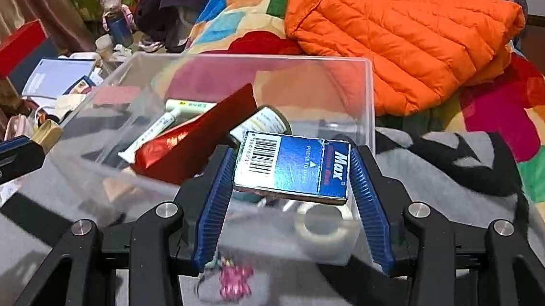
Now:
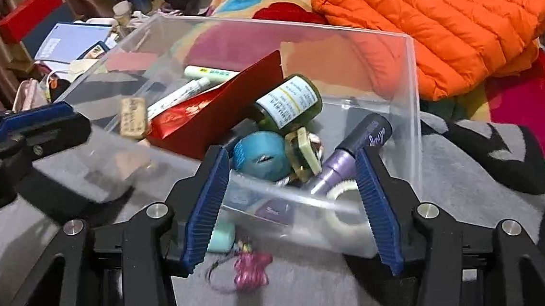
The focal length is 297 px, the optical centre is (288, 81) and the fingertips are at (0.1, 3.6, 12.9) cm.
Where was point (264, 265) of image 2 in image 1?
[245, 277]
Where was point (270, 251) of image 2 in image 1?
[251, 264]
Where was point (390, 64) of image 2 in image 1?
[354, 87]
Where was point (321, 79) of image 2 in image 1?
[295, 104]
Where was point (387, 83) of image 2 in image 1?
[356, 104]
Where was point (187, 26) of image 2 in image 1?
[165, 62]
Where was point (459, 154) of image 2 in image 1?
[424, 165]
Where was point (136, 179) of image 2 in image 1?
[125, 205]
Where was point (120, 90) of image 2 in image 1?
[107, 124]
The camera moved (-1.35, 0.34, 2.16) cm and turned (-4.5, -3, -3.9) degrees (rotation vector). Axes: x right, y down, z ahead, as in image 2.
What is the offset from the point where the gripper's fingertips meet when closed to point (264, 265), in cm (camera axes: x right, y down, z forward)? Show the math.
Same point in image 1: (245, 277)
Lens distortion: too large to triangulate
Depth ≈ 15.9 cm
Right of the camera ≈ -1.6 cm
Down from the camera ≈ 11.5 cm
Offset = (right, down, depth) - fingertips = (-1.6, 11.5, 15.9) - (0.1, 3.6, 12.9) = (-1.7, 7.9, 3.0) cm
If I closed now, would that point be between the fingertips? no
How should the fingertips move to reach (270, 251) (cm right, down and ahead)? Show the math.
Same point in image 1: (251, 264)
Lens distortion: too large to triangulate
Depth ≈ 16.8 cm
Right of the camera ≈ -1.2 cm
Down from the camera ≈ 10.9 cm
Offset = (right, down, depth) - fingertips = (-1.2, 10.9, 16.8) - (0.1, 3.6, 12.9) = (-1.3, 7.3, 3.9) cm
If I closed now, would that point be between the fingertips? no
